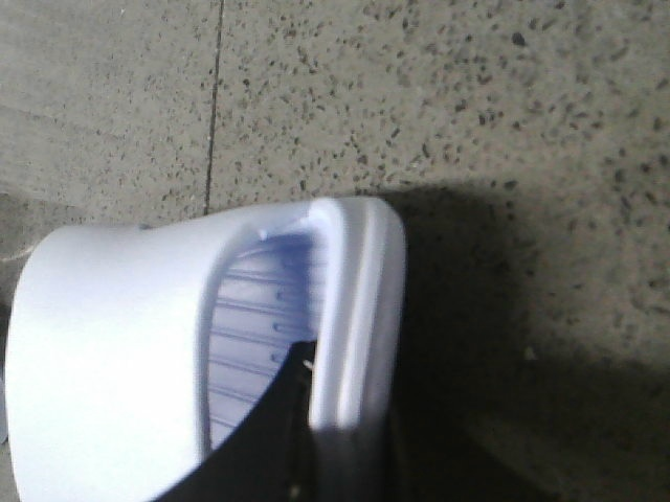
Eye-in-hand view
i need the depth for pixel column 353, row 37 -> 159 millimeters
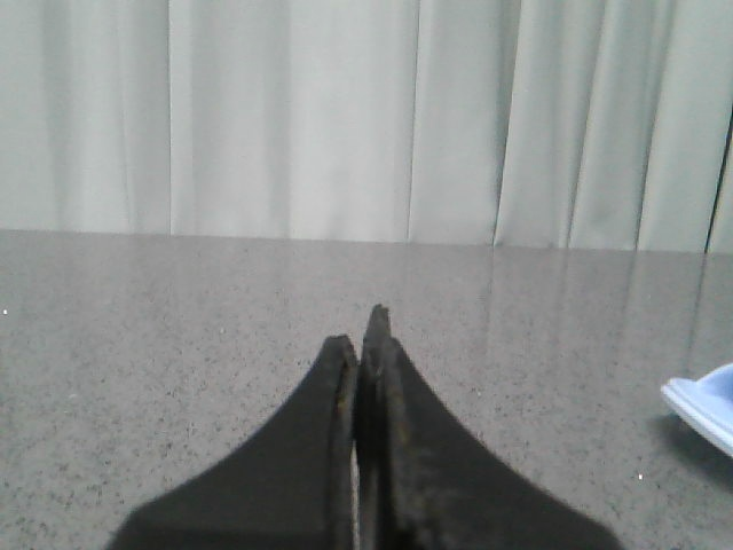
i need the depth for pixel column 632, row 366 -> 413 millimeters
